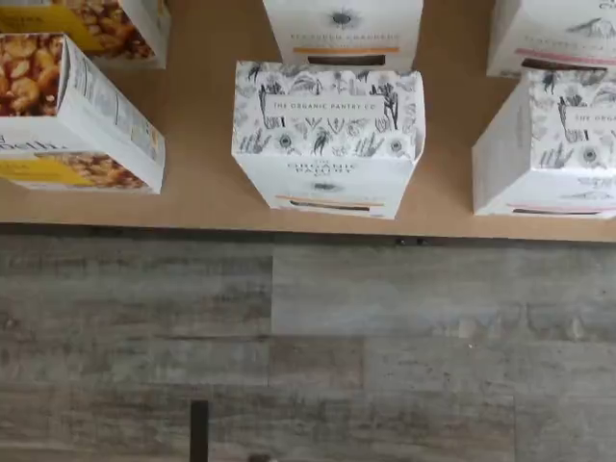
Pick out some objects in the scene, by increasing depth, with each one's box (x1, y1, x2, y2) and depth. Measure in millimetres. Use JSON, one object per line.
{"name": "white patterned cracker box", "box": [473, 70, 616, 218], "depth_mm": 364}
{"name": "white patterned cracker box", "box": [233, 62, 425, 219], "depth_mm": 371}
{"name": "white patterned cracker box", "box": [0, 34, 166, 193], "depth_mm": 380}
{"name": "white patterned cracker box", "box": [488, 0, 616, 77], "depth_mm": 464}
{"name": "white patterned cracker box", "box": [264, 0, 424, 70], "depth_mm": 477}

